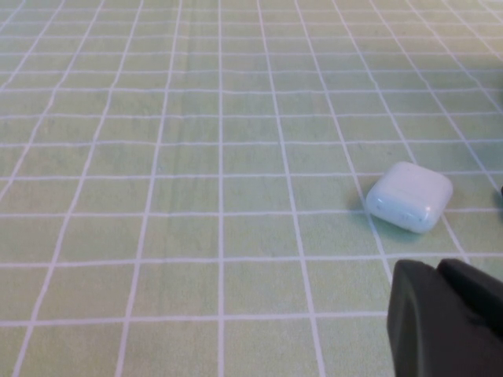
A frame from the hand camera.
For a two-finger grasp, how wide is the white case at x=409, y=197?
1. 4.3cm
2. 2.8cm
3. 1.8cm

1.

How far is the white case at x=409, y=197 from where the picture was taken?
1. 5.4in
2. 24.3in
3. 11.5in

3.

